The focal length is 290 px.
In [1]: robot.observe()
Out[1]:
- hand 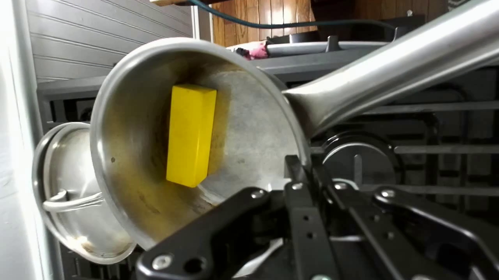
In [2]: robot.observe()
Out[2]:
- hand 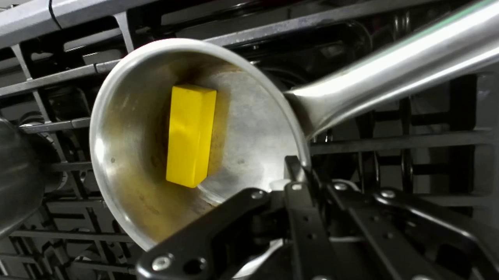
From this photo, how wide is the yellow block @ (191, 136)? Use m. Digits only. 0.034
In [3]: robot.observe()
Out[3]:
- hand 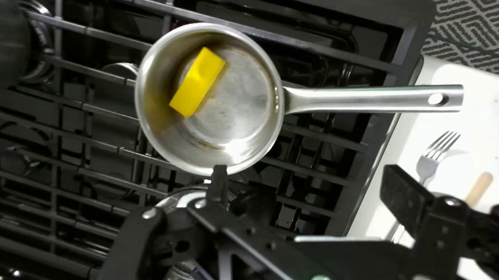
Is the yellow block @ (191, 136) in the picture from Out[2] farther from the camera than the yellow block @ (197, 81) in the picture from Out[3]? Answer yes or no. No
